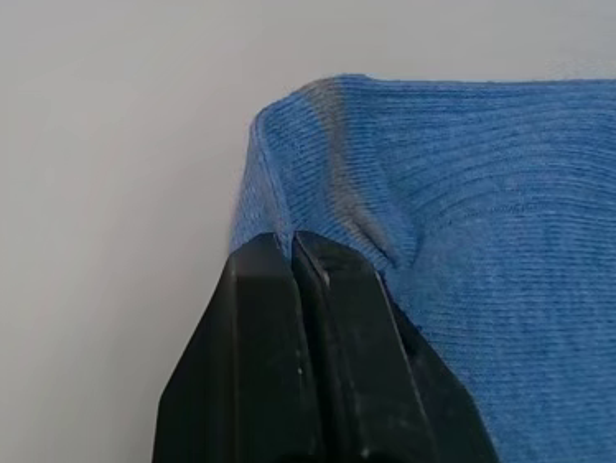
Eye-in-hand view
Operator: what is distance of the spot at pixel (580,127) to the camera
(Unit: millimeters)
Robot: 121mm
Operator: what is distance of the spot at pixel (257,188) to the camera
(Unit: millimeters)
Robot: 109mm
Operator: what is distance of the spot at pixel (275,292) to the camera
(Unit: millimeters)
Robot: 73mm
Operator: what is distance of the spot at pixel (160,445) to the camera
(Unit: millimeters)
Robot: 61mm
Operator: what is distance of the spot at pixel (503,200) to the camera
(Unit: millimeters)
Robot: 112mm
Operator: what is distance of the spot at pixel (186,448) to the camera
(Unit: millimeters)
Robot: 60mm
